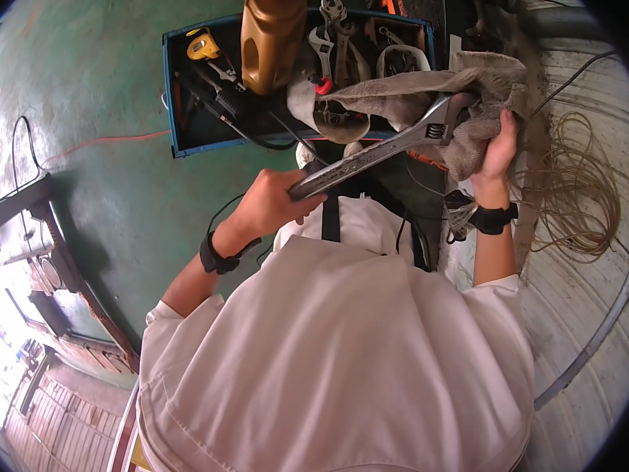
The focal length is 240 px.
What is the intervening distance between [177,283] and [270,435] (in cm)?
24.2

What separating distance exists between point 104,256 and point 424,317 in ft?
7.070

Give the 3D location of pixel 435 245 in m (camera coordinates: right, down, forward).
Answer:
(0.877, 0.067, 1.599)

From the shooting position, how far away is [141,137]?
3.464ft

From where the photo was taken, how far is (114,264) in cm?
145.0

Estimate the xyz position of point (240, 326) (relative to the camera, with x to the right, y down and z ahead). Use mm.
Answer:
(-69, 86, 210)

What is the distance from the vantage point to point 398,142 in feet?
0.796

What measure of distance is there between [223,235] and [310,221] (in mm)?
200

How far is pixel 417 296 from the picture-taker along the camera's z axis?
34.8cm

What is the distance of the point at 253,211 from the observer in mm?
278

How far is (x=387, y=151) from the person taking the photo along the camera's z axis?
25.1cm

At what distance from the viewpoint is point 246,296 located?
240mm

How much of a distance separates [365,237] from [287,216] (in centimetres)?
16.2

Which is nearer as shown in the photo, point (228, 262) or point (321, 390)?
point (321, 390)

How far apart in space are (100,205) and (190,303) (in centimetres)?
165.4

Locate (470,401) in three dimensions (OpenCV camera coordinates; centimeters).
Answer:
(15.9, 16.1, 16.0)

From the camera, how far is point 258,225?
0.933ft

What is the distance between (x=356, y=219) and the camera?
437 mm

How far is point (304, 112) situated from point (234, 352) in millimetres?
473
